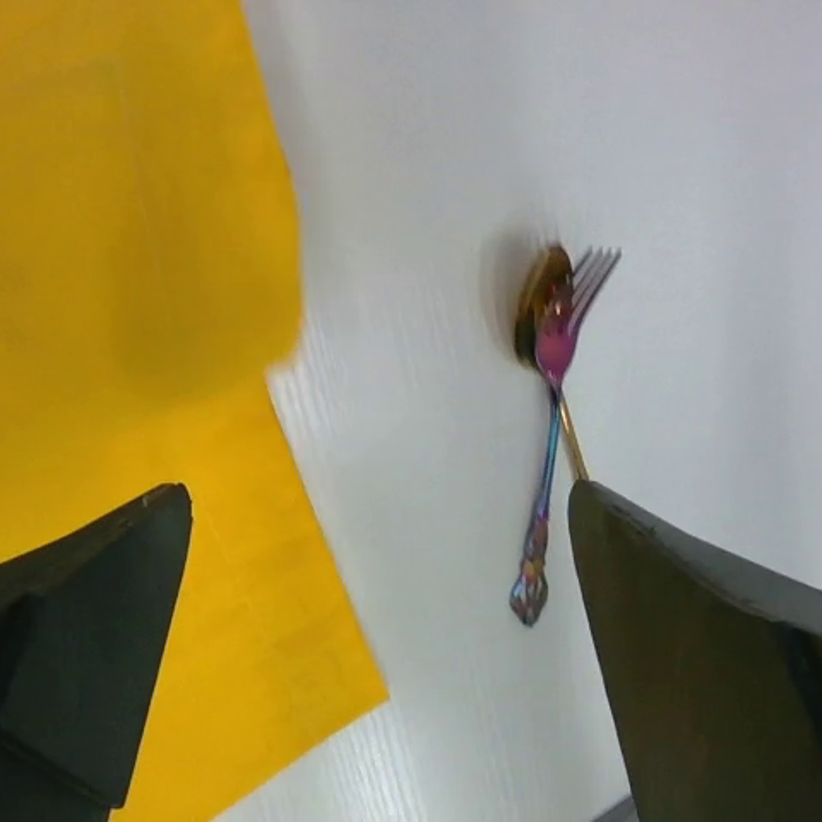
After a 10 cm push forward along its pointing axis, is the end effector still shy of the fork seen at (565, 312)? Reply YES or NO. YES
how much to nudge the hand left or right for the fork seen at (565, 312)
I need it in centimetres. 9.2 cm to the right
